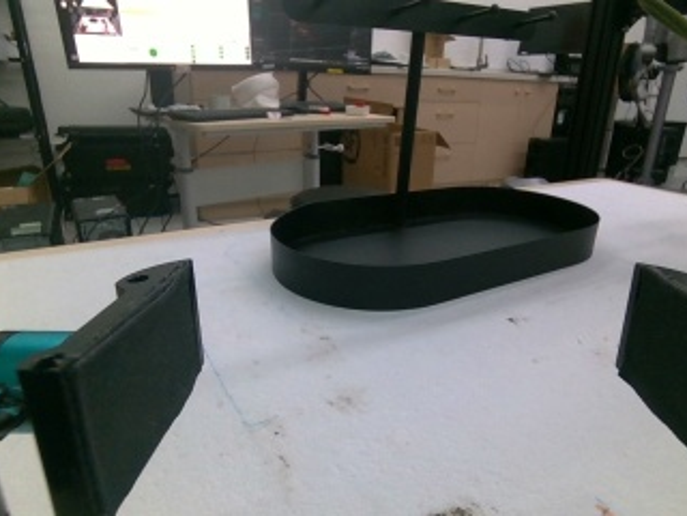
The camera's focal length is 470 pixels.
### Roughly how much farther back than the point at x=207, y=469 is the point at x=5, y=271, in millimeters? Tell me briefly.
About 173 mm.

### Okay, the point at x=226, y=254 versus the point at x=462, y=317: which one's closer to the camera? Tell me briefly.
Closer: the point at x=462, y=317

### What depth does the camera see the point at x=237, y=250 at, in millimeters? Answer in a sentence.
I'd say 404 mm.

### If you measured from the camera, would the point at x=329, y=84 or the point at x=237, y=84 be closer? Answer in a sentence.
The point at x=237, y=84 is nearer.

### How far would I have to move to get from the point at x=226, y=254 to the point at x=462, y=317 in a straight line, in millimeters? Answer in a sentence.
The distance is about 203 mm.

